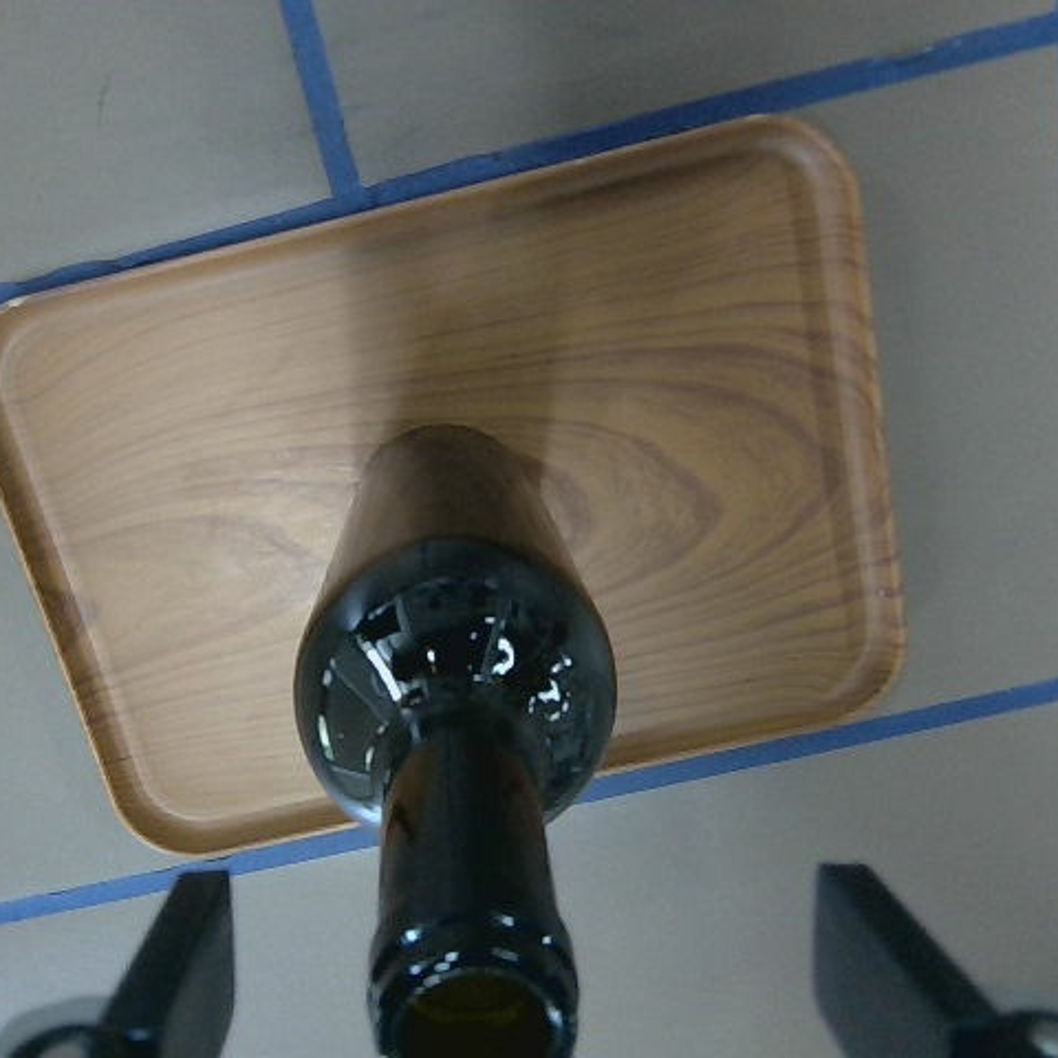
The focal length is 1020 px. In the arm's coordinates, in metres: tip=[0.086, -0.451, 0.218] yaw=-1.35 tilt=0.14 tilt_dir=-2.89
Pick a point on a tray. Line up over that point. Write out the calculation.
Tray: pixel (644, 314)
Spot straight below the gripper: (517, 899)
Gap right in the image ≈ 0.062 m
Gap up in the image ≈ 0.079 m
Image right, in the arm's axes = (cos(yaw), sin(yaw)) = (cos(-1.35), sin(-1.35)) = (0.219, -0.976)
Image up, in the arm's axes = (-sin(yaw), cos(yaw)) = (0.976, 0.219)
Move = gap right * image right + gap up * image up = 0.062 * (0.219, -0.976) + 0.079 * (0.976, 0.219) = (0.091, -0.043) m
New position = tip + move = (0.086, -0.451) + (0.091, -0.043) = (0.177, -0.494) m
Distance to move = sqrt(0.091^2 + (-0.043)^2) = 0.101 m
Lined up before moving (within 0.02 m)? 0.101 >= 0.02, so no
